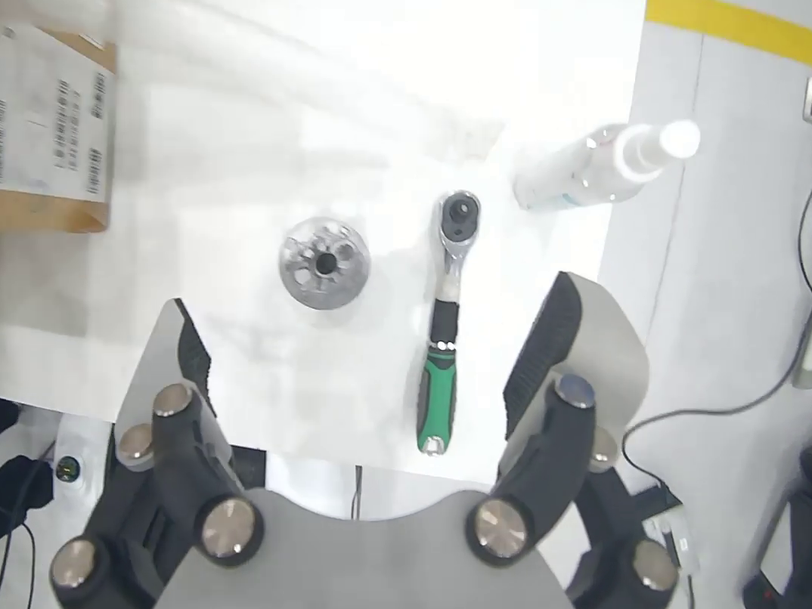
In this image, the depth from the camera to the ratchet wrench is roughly 0.278 m.
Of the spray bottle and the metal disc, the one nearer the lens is the spray bottle.
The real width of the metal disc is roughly 0.058 m.
